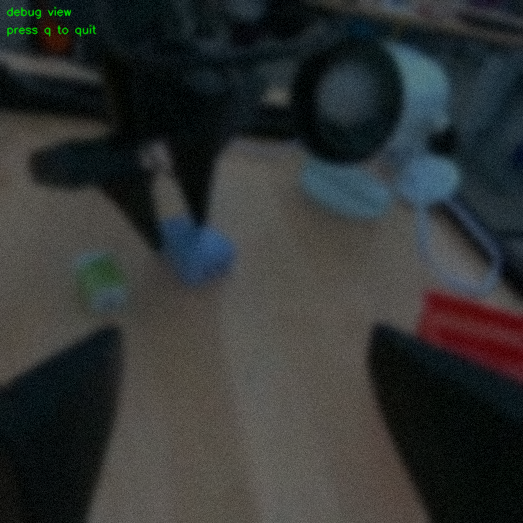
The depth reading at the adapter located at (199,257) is 35 centimeters.
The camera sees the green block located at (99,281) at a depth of 32 centimeters.
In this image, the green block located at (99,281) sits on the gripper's left.
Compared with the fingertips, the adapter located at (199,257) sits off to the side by 1 centimeter left.
